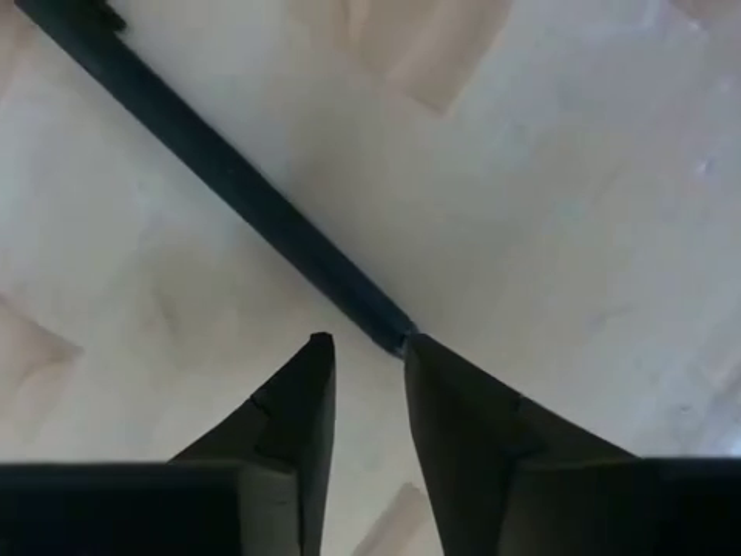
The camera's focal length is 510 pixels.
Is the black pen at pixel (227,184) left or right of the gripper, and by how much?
3.4 centimeters to the left
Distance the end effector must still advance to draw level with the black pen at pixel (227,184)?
Roughly 1.6 centimeters
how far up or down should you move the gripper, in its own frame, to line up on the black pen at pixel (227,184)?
3.6 centimeters up
